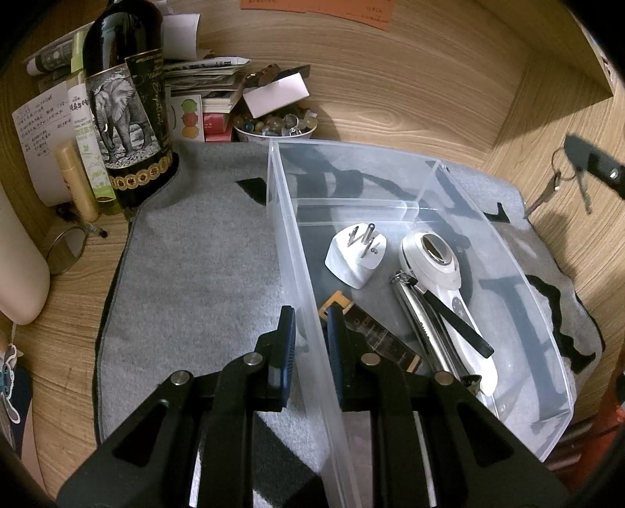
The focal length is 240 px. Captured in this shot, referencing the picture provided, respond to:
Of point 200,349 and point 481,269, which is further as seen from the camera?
point 481,269

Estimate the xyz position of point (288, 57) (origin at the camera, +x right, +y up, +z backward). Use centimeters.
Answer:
(-3.2, 26.3, -24.3)

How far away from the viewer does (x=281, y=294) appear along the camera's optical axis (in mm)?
166

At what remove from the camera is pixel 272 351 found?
81 millimetres

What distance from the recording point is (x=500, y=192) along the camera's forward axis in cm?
32.9

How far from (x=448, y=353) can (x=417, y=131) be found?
372 mm

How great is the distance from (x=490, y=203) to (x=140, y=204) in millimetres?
479

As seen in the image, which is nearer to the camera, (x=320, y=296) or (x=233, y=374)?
(x=233, y=374)

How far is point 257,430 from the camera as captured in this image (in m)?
0.106

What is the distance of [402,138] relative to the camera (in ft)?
1.203

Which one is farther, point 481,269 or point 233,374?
point 481,269

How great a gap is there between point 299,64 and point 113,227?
0.307 metres

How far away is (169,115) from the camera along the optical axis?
0.185 metres

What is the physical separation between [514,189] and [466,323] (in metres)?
0.368

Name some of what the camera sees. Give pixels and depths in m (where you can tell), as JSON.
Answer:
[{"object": "dark wine bottle", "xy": [125, 106]}, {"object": "clear plastic bin", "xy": [289, 219]}, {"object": "keys", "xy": [555, 188]}, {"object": "dark flat bar", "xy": [375, 340], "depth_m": 0.139}, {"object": "white plug adapter", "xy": [354, 258], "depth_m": 0.157}]

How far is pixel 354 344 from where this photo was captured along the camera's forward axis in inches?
3.33

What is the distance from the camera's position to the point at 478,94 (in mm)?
289

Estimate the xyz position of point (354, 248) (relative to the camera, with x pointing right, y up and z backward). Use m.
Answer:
(0.029, 0.003, -0.160)
